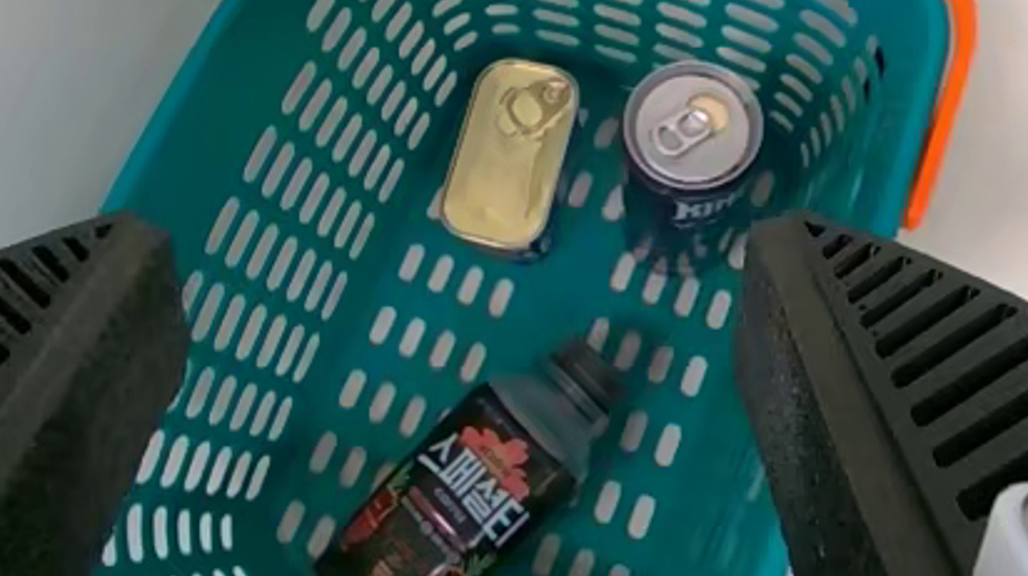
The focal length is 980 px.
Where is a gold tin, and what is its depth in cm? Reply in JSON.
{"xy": [507, 153], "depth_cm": 50.0}
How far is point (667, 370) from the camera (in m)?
0.50
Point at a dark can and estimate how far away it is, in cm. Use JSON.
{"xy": [692, 138], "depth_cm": 38.4}
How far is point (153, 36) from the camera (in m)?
0.47
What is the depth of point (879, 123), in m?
0.37
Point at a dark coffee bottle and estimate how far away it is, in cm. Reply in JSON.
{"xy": [460, 519], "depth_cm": 42.5}
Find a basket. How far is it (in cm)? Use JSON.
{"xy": [315, 43], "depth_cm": 42.7}
